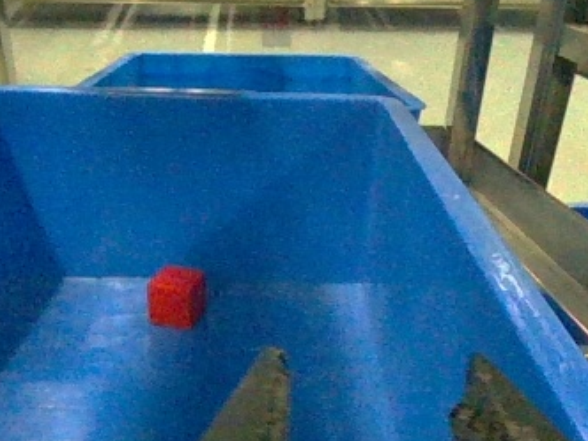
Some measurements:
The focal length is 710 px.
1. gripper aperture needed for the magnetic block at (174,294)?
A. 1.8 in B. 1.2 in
A.
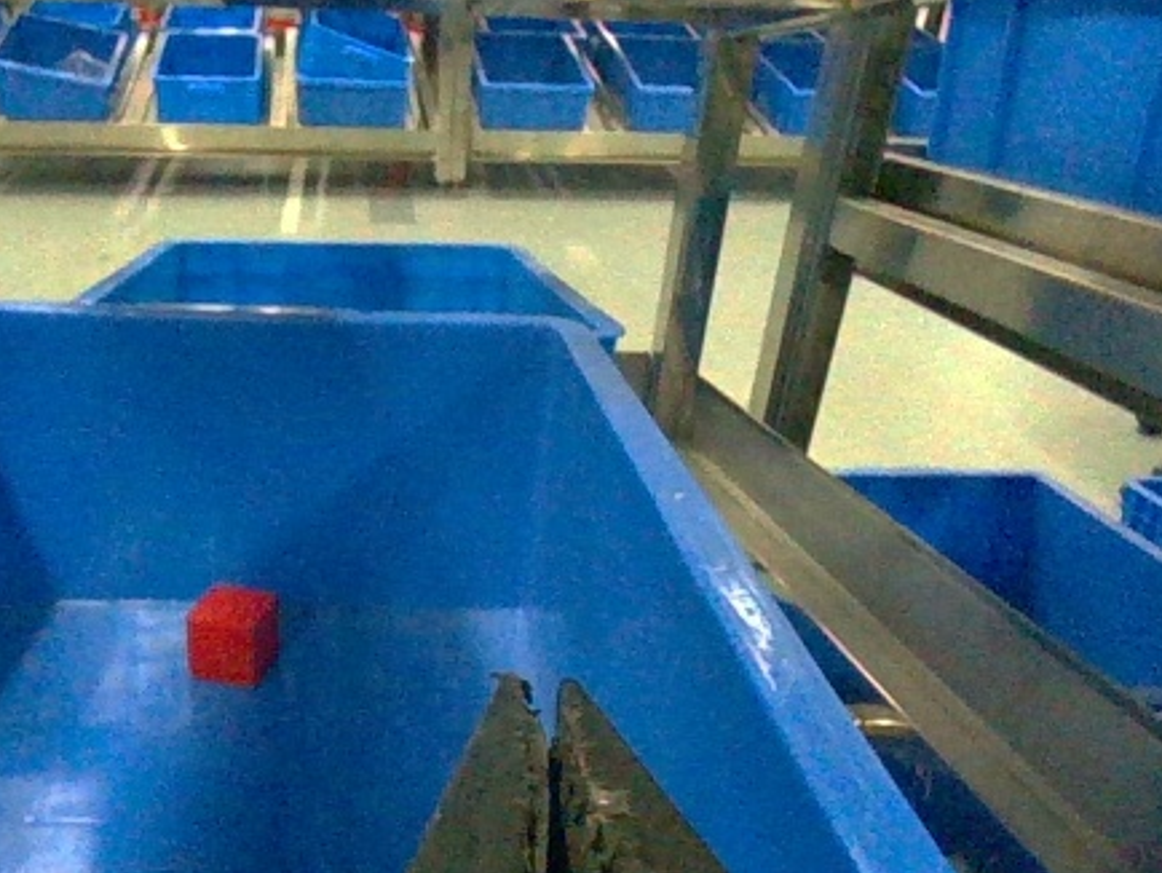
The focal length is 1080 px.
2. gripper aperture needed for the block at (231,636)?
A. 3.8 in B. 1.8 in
B.
